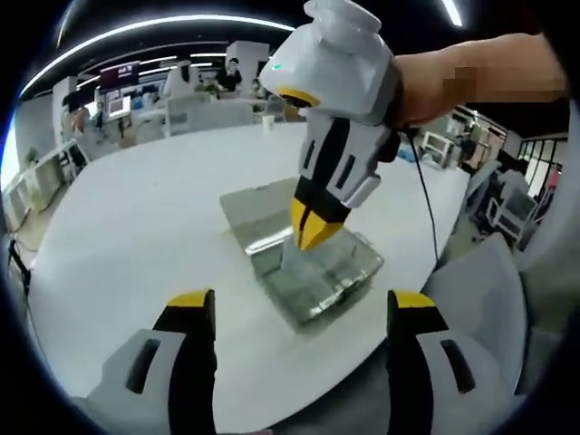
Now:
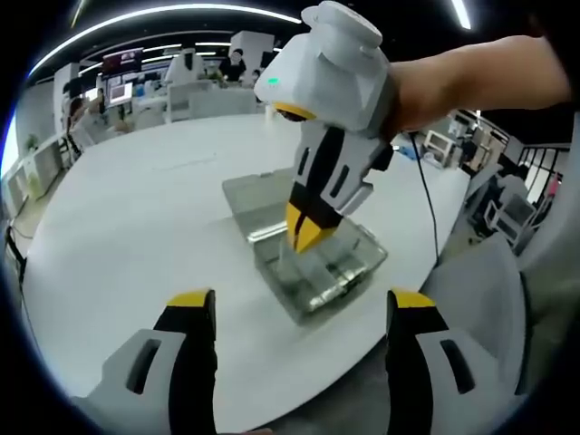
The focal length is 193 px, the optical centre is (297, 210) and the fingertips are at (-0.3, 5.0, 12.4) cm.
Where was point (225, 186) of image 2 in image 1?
[222, 200]
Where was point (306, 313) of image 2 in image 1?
[305, 321]
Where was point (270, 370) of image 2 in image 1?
[269, 377]
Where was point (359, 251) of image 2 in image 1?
[356, 258]
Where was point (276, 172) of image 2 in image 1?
[273, 184]
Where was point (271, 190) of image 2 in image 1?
[268, 202]
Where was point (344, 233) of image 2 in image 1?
[342, 241]
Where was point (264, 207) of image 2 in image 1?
[261, 219]
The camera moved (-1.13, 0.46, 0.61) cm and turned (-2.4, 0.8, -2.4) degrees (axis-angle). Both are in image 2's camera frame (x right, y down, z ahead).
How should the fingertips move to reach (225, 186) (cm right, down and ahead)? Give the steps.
In image 1: (222, 200)
Lens distortion: small
With the camera's turn undone = (222, 200) rotated by (2.4, -0.8, 2.4) degrees = (219, 189)
Parallax in x = 219 - 225 = -6 px, too small to triangulate
Depth ≈ 29.1 cm
Right of the camera ≈ -11.6 cm
Down from the camera ≈ -3.9 cm
From the fingertips = (right, down, depth) - fingertips = (-11.6, -3.9, 29.1) - (-0.3, 5.0, 12.4) = (-11.3, -8.9, 16.7) cm
Would closing now pinch that exact spot? no
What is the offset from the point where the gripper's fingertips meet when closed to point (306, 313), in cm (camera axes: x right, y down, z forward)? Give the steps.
In image 1: (305, 321)
Lens distortion: too large to triangulate
Depth ≈ 22.3 cm
Right of the camera ≈ 1.1 cm
Down from the camera ≈ 13.1 cm
From the fingertips = (right, down, depth) - fingertips = (1.1, 13.1, 22.3) - (-0.3, 5.0, 12.4) = (1.4, 8.1, 9.9) cm
Would closing now pinch that exact spot? no
